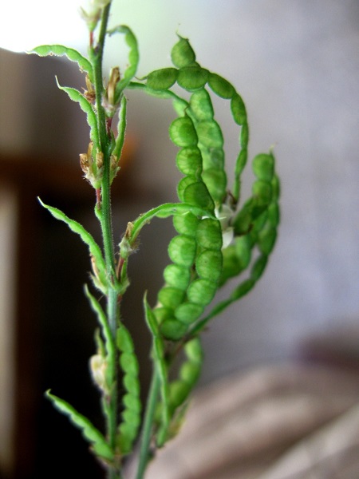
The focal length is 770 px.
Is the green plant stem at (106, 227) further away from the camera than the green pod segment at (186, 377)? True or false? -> False.
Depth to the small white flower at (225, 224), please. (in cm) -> About 11.4 cm.
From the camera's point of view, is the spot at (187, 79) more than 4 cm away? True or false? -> True.
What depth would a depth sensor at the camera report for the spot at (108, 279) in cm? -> About 10.3 cm.
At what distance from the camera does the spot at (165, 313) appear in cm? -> About 11.5 cm.
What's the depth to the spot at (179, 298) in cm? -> About 11.4 cm.
